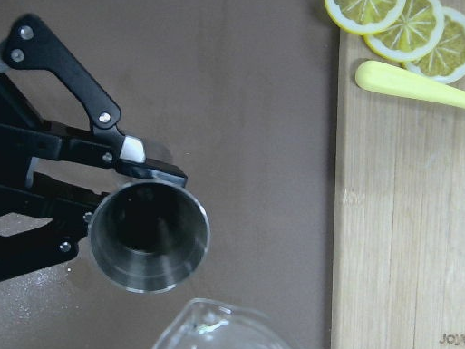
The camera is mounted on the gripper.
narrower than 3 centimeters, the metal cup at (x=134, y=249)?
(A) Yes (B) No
B

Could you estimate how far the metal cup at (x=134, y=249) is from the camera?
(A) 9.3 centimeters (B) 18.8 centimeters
B

